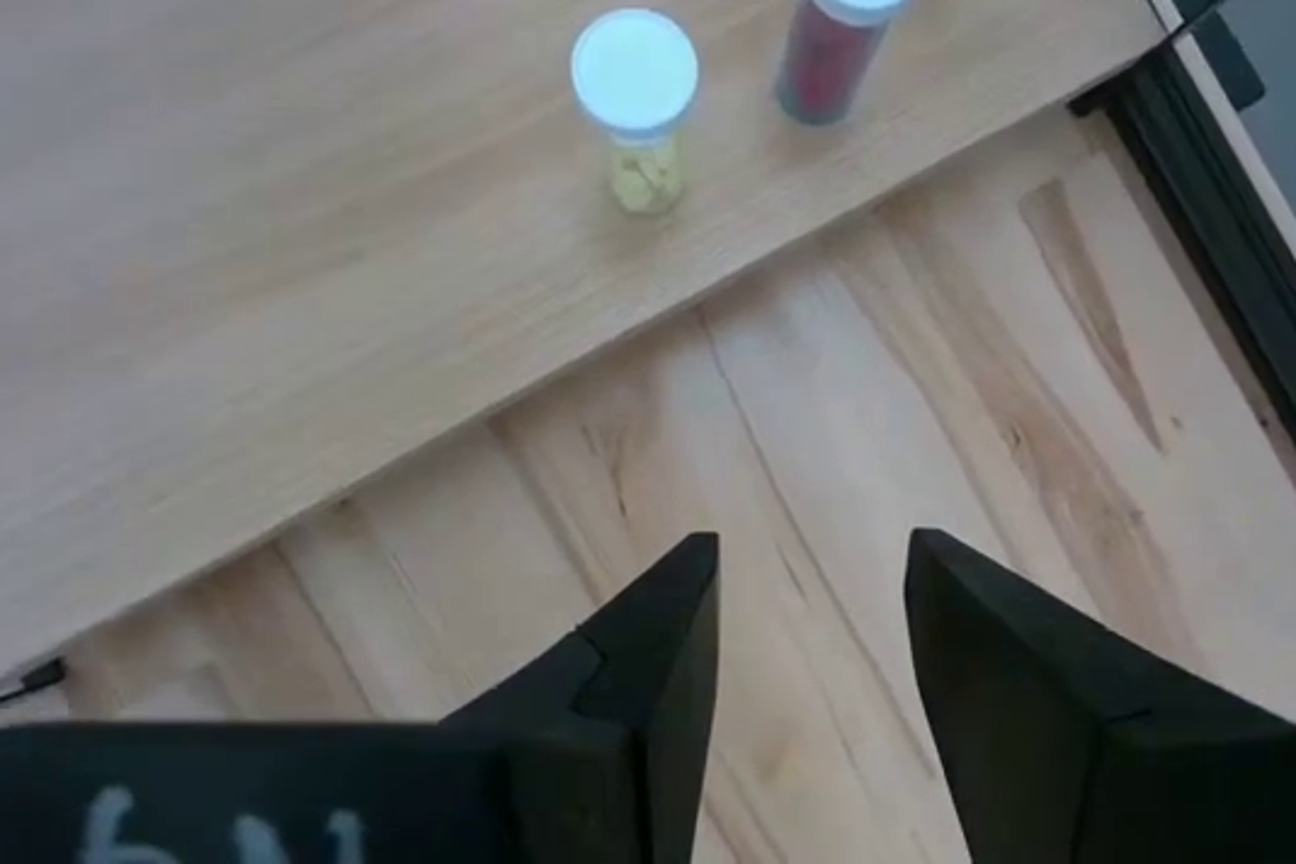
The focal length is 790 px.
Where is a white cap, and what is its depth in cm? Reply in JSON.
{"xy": [637, 59], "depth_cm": 16.2}
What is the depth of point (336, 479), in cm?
21.2
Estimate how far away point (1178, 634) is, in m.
0.28
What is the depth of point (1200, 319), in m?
0.28
